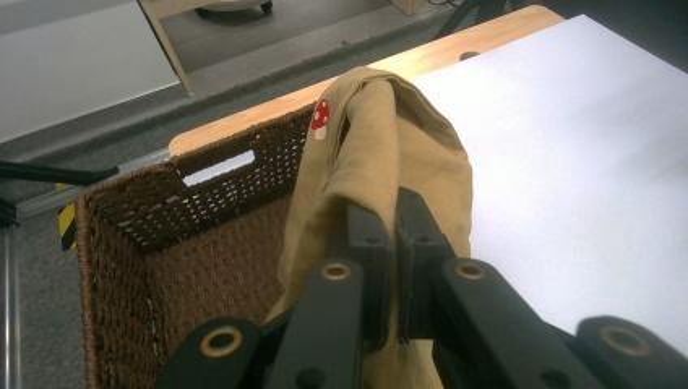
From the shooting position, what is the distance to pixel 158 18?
1.248 metres

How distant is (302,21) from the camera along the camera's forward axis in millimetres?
1809

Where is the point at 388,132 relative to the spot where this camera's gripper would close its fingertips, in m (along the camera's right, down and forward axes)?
(0.006, -0.029, 0.010)

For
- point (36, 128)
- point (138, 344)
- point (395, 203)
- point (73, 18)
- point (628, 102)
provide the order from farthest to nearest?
point (36, 128), point (73, 18), point (628, 102), point (138, 344), point (395, 203)

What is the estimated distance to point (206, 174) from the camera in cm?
40.7

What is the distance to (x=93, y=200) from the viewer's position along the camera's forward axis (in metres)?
0.333

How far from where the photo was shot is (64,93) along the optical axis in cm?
127.1

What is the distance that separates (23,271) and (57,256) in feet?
0.320

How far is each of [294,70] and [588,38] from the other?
1.193 metres

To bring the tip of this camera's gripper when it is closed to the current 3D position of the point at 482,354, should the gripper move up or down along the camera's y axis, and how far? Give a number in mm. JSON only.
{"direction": "down", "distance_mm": 17}

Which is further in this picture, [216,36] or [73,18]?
[216,36]

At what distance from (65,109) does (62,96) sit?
0.194ft

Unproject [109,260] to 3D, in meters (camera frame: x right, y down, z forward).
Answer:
(-0.222, 0.062, 0.330)

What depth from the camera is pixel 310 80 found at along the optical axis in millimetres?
1548

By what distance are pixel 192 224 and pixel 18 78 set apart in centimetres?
124.2

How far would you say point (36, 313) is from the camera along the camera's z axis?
3.291 ft

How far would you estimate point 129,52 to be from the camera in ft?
4.197

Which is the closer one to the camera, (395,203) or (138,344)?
(395,203)

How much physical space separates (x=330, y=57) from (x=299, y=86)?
0.788 feet

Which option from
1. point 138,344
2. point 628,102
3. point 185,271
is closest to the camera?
point 138,344

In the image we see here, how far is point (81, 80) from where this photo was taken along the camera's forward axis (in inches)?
49.98

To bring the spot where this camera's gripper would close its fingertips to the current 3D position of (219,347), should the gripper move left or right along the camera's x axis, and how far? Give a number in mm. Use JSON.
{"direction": "left", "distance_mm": 30}

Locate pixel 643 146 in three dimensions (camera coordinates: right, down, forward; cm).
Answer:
(42.3, -6.8, 49.4)

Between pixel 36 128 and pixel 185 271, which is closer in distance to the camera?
pixel 185 271

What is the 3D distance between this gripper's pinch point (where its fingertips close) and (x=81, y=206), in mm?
326

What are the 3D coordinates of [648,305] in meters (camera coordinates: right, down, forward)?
(0.324, 0.118, 0.372)

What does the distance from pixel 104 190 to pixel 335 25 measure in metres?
1.692
